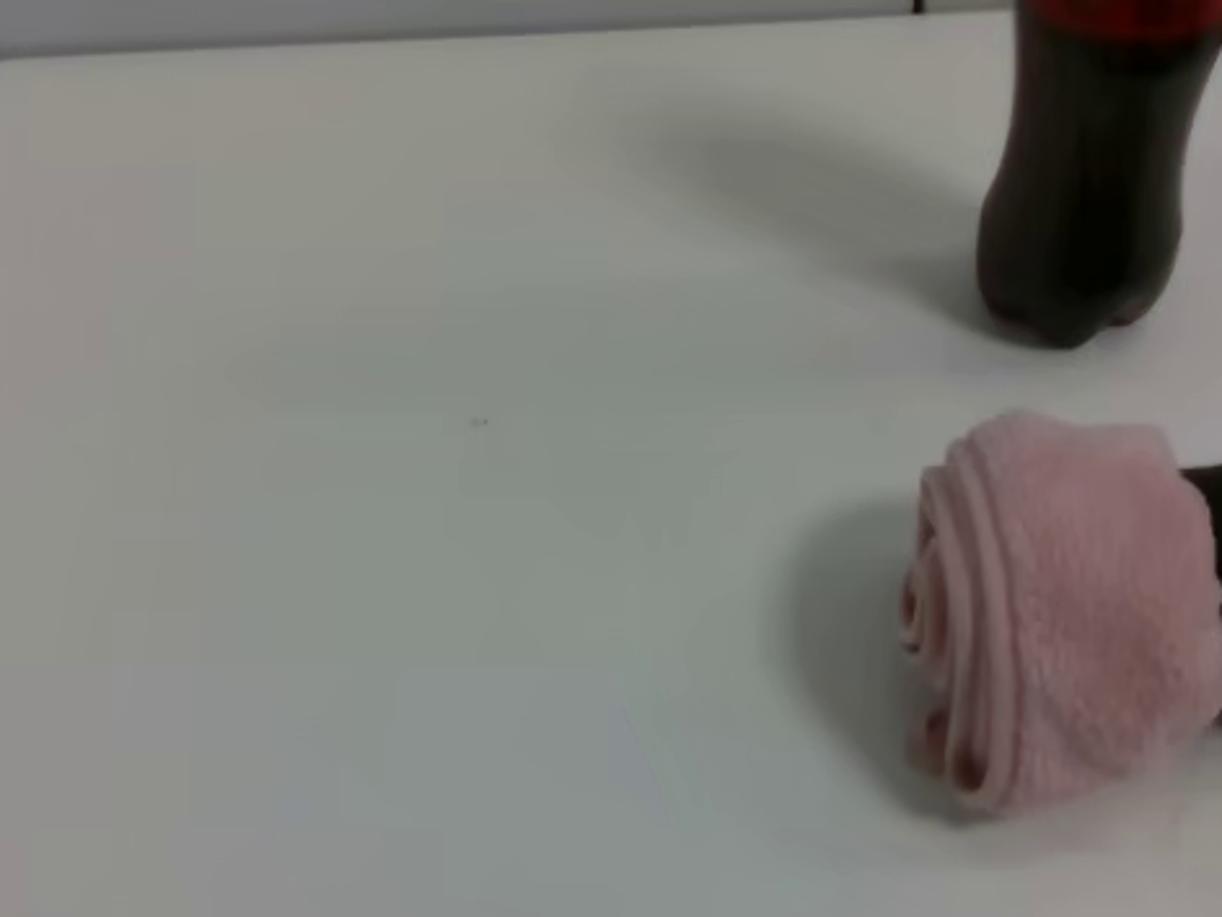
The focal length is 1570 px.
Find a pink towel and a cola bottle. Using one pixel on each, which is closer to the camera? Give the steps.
Pink towel: pixel (1060, 594), depth ~ 36.2 cm
Cola bottle: pixel (1083, 213), depth ~ 46.1 cm
Depths: 36.2 < 46.1
Closer: pink towel
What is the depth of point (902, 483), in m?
0.476
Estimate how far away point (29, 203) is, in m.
0.578
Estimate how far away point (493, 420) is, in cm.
50.0
